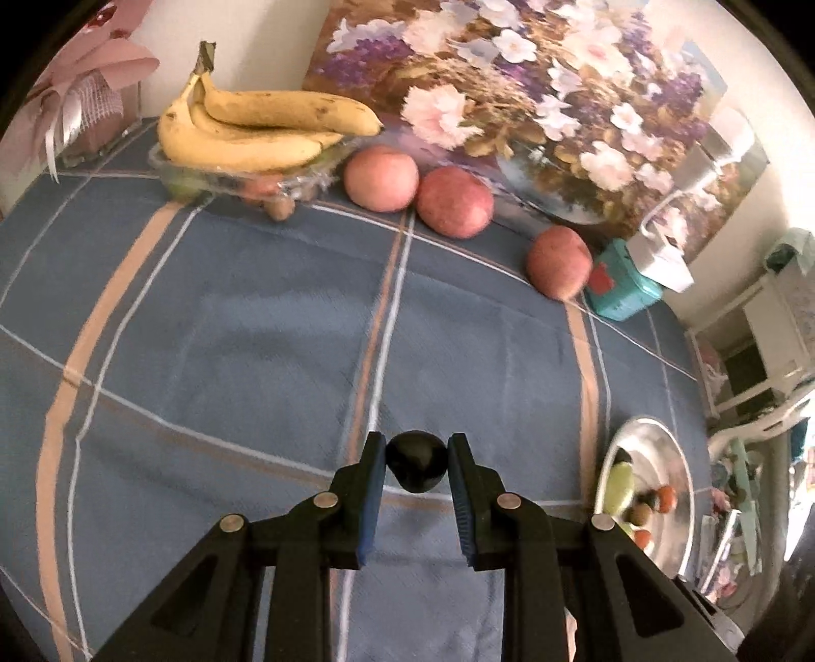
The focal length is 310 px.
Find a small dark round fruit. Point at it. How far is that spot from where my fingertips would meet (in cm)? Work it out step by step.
Where the fingertips would meet: at (411, 439), depth ~ 13.1 cm
Small dark round fruit: at (416, 461), depth ~ 11.4 cm
Ahead = object depth - fingertip depth = 11.4 - 13.1 = -1.7 cm
Right of the fingertips ~ 0.2 cm
Down from the fingertips ~ 0.4 cm
Straight-line distance = sqrt(ahead**2 + right**2 + down**2) = sqrt((-1.7)**2 + 0.2**2 + 0.4**2) = 1.8 cm
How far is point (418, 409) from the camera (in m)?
0.214
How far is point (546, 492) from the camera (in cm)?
22.2
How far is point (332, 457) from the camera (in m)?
0.181
